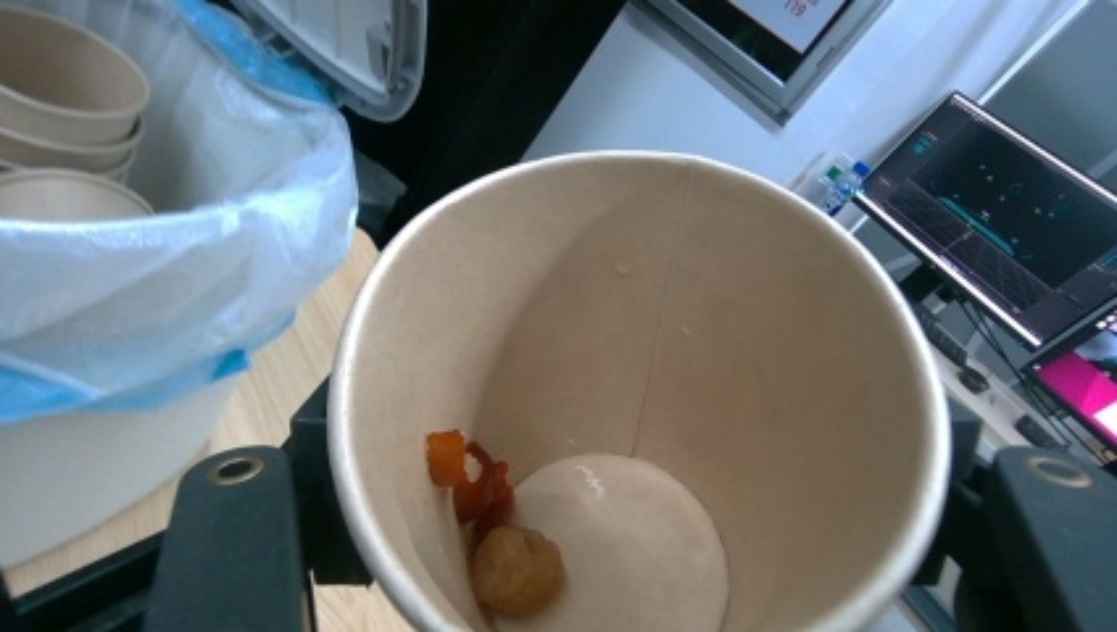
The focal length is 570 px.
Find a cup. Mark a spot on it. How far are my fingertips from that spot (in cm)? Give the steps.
Where the fingertips would meet: pixel (602, 349), depth ≈ 11.2 cm
Cup: pixel (736, 327), depth ≈ 11.0 cm
Ahead = object depth - fingertip depth = 11.0 - 11.2 = -0.2 cm
Right of the fingertips ≈ 2.6 cm
Down from the fingertips ≈ -0.4 cm
Distance = sqrt(ahead^2 + right^2 + down^2) = sqrt((-0.2)^2 + 2.6^2 + (-0.4)^2) = 2.6 cm
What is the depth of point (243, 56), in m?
0.285
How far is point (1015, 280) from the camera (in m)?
1.399
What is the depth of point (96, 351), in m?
0.201
